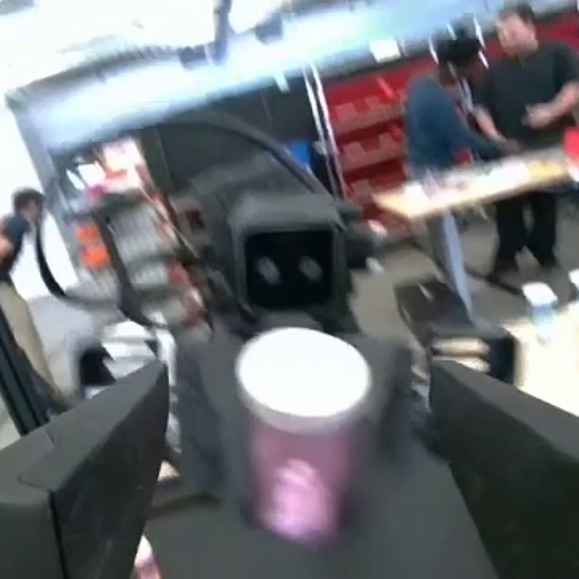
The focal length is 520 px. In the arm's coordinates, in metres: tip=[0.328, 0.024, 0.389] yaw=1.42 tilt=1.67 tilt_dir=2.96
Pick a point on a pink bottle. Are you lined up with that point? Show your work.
Pink bottle: pixel (301, 370)
Where the gripper would land if lowered vertically: (306, 405)
Error right in the image ≈ 0.001 m
Error up in the image ≈ 0.008 m
Image right, in the arm's axes = (cos(yaw), sin(yaw)) = (cos(1.42), sin(1.42)) = (0.150, 0.989)
Image up, in the arm's axes = (-sin(yaw), cos(yaw)) = (-0.989, 0.150)
Move = error right · image right + error up · image up = 0.001 · (0.150, 0.989) + 0.008 · (-0.989, 0.150) = (-0.008, 0.002) m
Target = tip + move = (0.328, 0.024) + (-0.008, 0.002) = (0.320, 0.026) m
Length of the move = √((-0.008)² + 0.002²) = 0.008 m
Lined up (within 0.02 m)? 0.008 < 0.02, so yes
